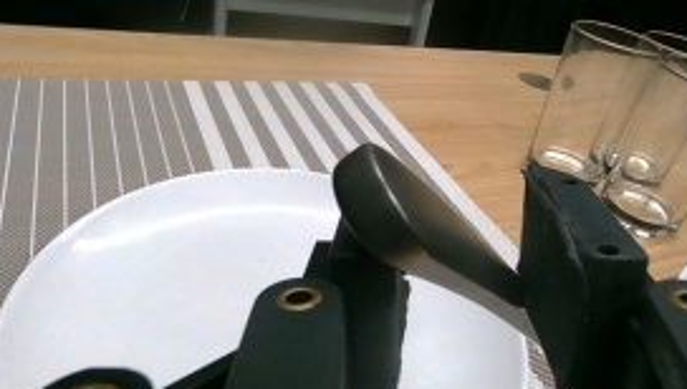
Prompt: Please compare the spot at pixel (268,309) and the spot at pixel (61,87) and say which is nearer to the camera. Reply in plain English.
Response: Should be the spot at pixel (268,309).

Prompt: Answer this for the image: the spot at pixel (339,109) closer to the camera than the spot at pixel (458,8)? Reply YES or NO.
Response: YES

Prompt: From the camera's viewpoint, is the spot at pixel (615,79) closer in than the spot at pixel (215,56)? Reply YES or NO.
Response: YES

